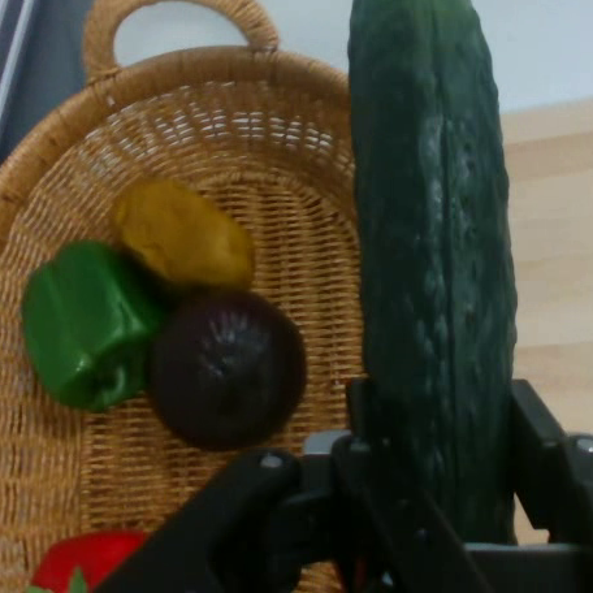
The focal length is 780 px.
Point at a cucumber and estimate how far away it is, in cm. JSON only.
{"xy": [434, 254], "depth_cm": 15.0}
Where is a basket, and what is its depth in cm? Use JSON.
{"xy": [11, 489], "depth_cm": 42.3}
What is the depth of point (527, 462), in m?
0.150
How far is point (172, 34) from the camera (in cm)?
52.6
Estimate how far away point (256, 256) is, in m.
0.458
